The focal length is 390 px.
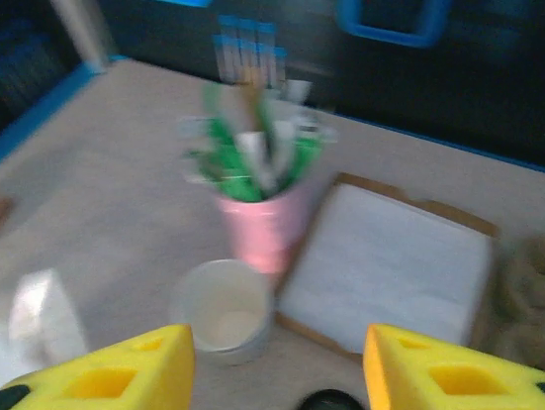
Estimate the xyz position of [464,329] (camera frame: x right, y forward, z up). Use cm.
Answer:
(21.0, 42.2, -13.6)

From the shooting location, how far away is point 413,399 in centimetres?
6.4

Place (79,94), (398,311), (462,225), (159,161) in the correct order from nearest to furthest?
(398,311) → (462,225) → (159,161) → (79,94)

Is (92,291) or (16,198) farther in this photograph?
(16,198)

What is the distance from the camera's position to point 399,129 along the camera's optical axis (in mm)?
666

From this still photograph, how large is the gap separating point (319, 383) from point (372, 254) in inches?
6.48

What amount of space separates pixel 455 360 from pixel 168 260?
496 mm

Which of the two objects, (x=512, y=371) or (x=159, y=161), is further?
(x=159, y=161)

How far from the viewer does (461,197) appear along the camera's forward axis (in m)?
0.561

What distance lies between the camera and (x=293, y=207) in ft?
1.374

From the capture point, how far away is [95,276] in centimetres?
52.6

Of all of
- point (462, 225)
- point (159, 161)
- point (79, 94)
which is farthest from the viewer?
point (79, 94)

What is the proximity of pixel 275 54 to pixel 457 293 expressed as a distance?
473 mm

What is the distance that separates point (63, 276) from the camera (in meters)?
0.530

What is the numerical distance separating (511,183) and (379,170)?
19.3 centimetres

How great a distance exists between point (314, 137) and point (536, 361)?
1.029 feet

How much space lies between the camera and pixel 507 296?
1.335 feet

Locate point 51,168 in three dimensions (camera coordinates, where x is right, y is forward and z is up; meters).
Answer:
(-0.373, 0.651, 0.061)

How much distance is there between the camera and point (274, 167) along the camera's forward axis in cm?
38.8

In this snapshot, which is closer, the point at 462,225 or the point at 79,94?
the point at 462,225

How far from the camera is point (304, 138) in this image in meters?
0.358

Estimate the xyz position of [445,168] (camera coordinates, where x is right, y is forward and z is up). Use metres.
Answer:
(0.266, 0.593, 0.056)

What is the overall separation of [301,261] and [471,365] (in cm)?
41.6
